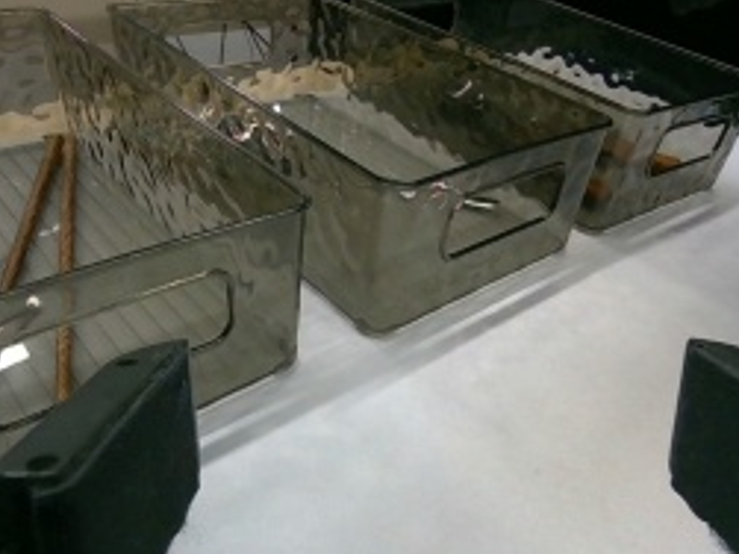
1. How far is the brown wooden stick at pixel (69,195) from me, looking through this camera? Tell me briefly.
33.4 cm, roughly.
